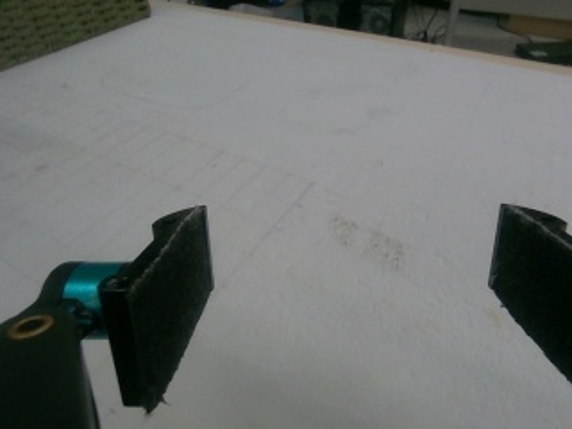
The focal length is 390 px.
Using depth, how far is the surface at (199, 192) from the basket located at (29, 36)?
13.4 in.

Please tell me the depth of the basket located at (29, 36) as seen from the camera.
17.4 in.

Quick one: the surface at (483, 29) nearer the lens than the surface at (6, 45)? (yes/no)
No.

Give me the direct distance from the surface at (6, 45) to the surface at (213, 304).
16.4 in.

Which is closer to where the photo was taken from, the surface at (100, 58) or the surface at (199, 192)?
The surface at (199, 192).

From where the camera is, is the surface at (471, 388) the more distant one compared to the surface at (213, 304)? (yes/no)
No.

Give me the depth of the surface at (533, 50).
74.3 in.

